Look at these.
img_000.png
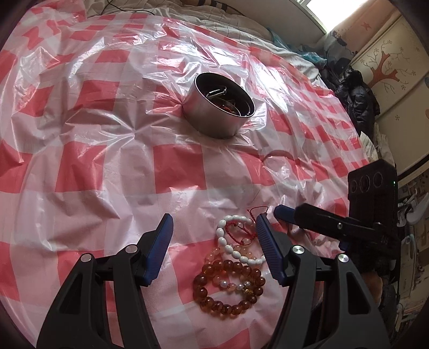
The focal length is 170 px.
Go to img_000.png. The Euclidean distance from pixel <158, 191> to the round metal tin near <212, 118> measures 4 inches.
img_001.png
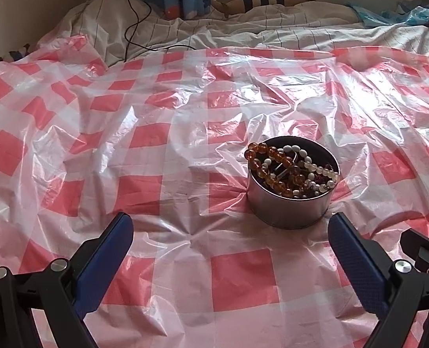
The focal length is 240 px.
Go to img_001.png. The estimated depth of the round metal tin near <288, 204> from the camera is 9 inches.
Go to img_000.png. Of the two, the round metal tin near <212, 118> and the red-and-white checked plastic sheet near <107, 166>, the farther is the round metal tin.
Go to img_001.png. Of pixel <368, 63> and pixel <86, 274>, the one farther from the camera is pixel <368, 63>.
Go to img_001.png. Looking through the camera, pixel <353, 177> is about 10 inches away.
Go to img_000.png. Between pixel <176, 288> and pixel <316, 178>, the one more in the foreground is pixel <176, 288>.
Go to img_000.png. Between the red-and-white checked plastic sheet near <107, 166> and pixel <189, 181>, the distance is 3 inches.
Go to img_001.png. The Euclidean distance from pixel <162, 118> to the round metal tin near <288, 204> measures 10 inches.
